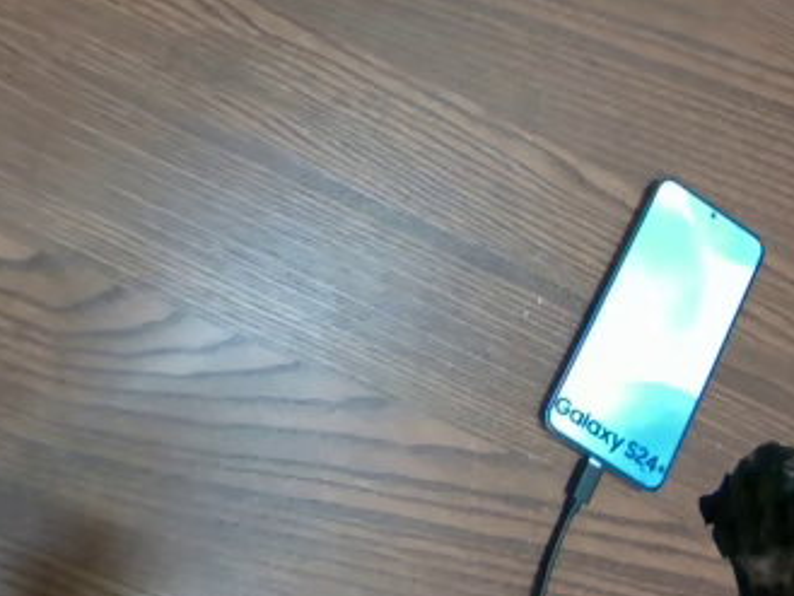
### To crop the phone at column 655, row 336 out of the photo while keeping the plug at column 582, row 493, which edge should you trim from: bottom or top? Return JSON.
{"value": "top"}

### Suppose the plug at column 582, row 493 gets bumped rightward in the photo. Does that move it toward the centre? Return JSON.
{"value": "no"}

